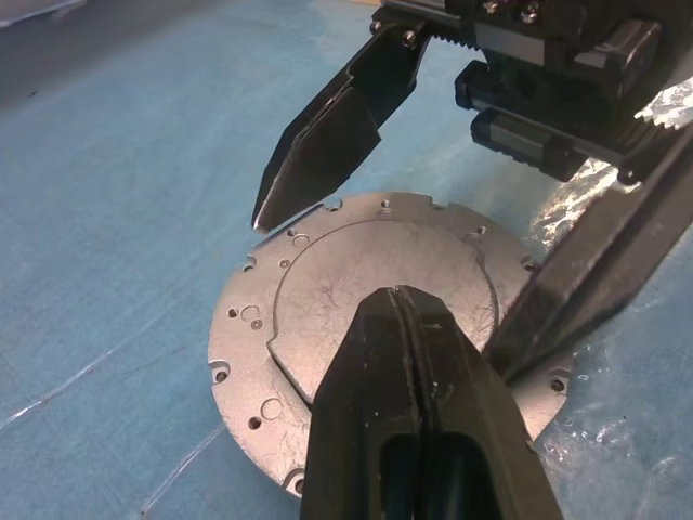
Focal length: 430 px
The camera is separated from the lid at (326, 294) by 11.4 centimetres.
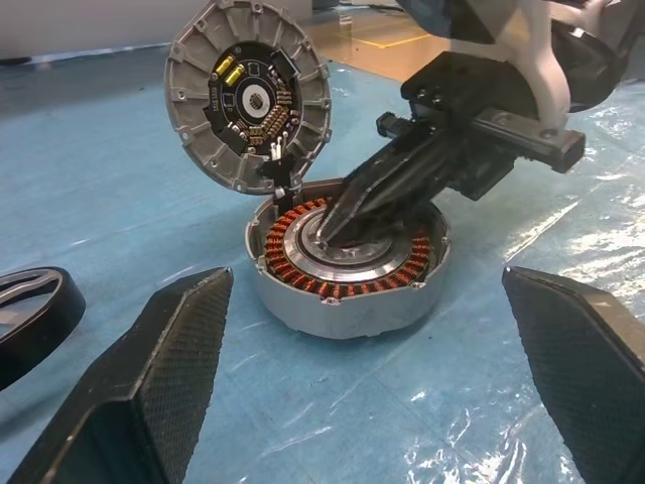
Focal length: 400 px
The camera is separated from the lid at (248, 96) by 18.9 centimetres.
